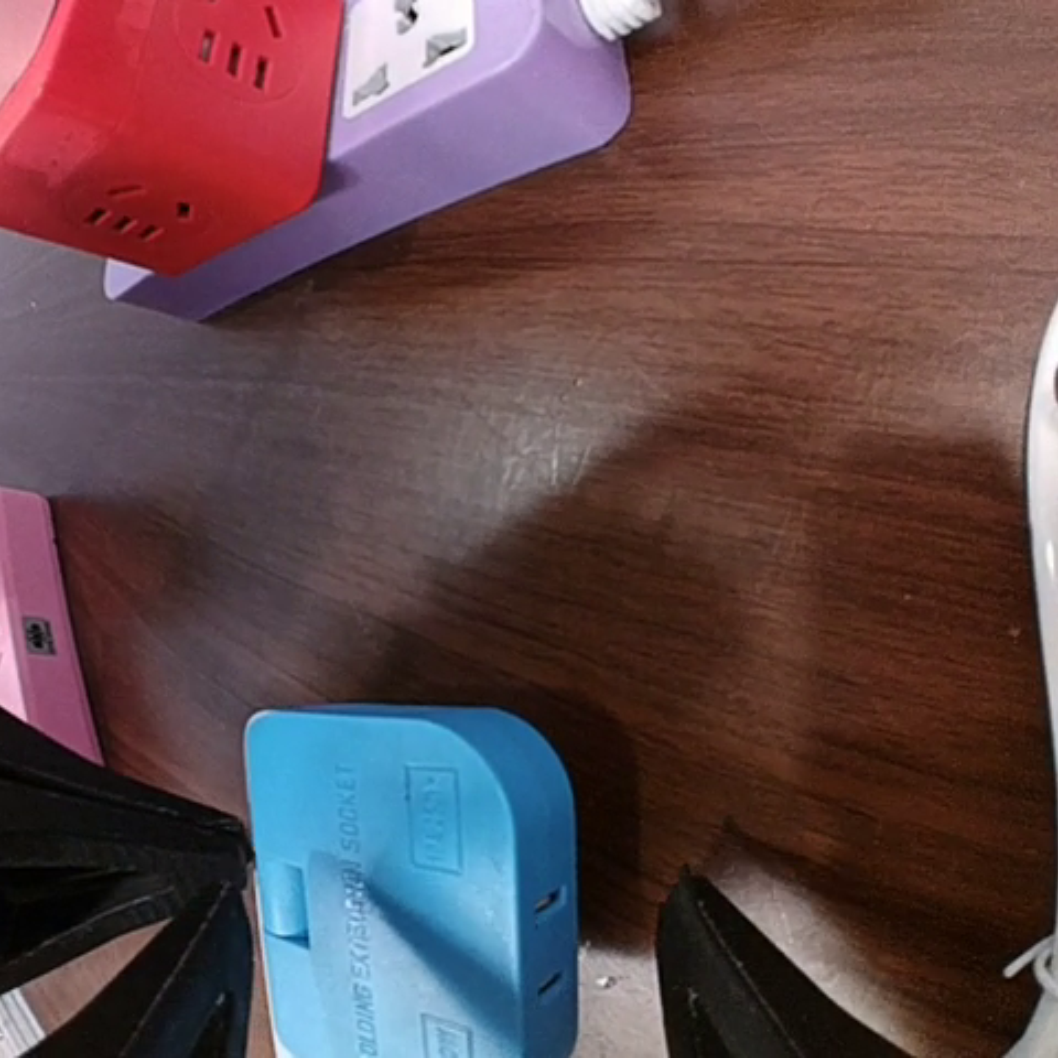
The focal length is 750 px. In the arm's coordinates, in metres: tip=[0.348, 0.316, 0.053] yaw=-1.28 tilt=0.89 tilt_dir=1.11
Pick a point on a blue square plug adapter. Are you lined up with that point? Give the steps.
Blue square plug adapter: at (411, 827)
Going straight down, the gripper lands at: (454, 924)
Error right in the image ≈ -0.004 m
Error up in the image ≈ 0.015 m
Image right, in the arm's axes = (cos(yaw), sin(yaw)) = (cos(-1.28), sin(-1.28)) = (0.287, -0.958)
Image up, in the arm's axes = (-sin(yaw), cos(yaw)) = (0.958, 0.287)
Move = error right * image right + error up * image up = -0.004 * (0.287, -0.958) + 0.015 * (0.958, 0.287) = (0.013, 0.008) m
Goal = tip + move = (0.348, 0.316) + (0.013, 0.008) = (0.361, 0.324) m
Distance to move = sqrt(0.013^2 + 0.008^2) = 0.015 m
Lined up (within 0.02 m)? 0.015 < 0.02, so yes
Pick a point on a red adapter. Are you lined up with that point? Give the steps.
Red adapter: at (159, 133)
Going straight down, the gripper lands at: (454, 924)
Error right in the image ≈ -0.035 m
Error up in the image ≈ 0.123 m
Image right, in the arm's axes = (cos(yaw), sin(yaw)) = (cos(-1.28), sin(-1.28)) = (0.287, -0.958)
Image up, in the arm's axes = (-sin(yaw), cos(yaw)) = (0.958, 0.287)
Move = error right * image right + error up * image up = -0.035 * (0.287, -0.958) + 0.123 * (0.958, 0.287) = (0.108, 0.069) m
Goal = tip + move = (0.348, 0.316) + (0.108, 0.069) = (0.456, 0.385) m
Distance to move = sqrt(0.108^2 + 0.069^2) = 0.128 m
Lined up (within 0.02 m)? 0.128 >= 0.02, so no
